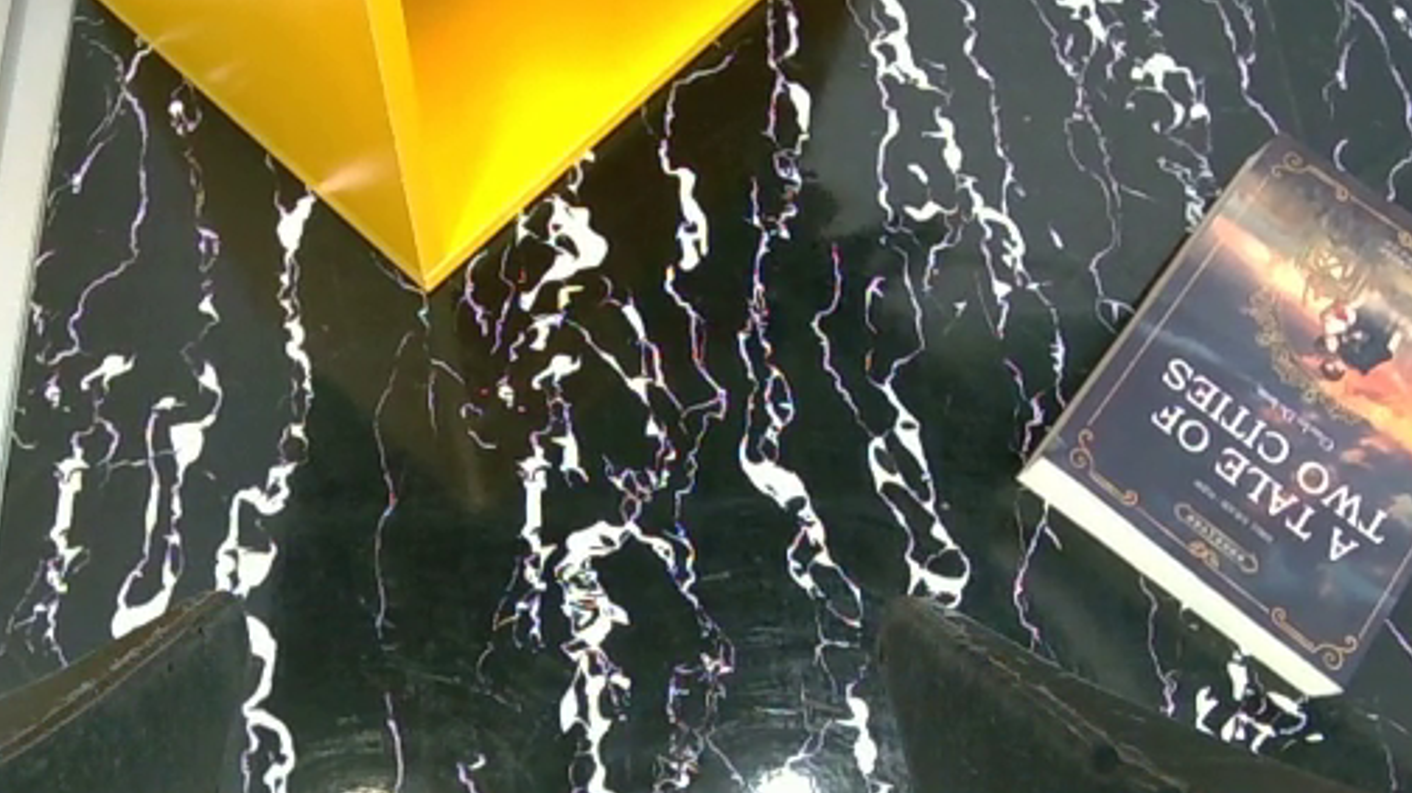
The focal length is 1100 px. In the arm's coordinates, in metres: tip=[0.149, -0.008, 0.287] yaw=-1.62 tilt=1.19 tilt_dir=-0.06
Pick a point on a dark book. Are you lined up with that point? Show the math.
Dark book: pixel (1273, 441)
Where the gripper would land if it went straight down: (561, 767)
Offset right in the picture ~ 0.291 m
Offset up in the picture ~ 0.131 m
Picture right, in the arm's axes = (cos(yaw), sin(yaw)) = (cos(-1.62), sin(-1.62)) = (-0.049, -0.999)
Picture up, in the arm's axes = (-sin(yaw), cos(yaw)) = (0.999, -0.049)
Move = offset right * picture right + offset up * picture up = 0.291 * (-0.049, -0.999) + 0.131 * (0.999, -0.049) = (0.117, -0.297) m
Goal = tip + move = (0.149, -0.008) + (0.117, -0.297) = (0.266, -0.305) m
Length of the move = sqrt(0.117**2 + (-0.297)**2) = 0.319 m
Lined up (within 0.02 m)? 0.319 >= 0.02, so no
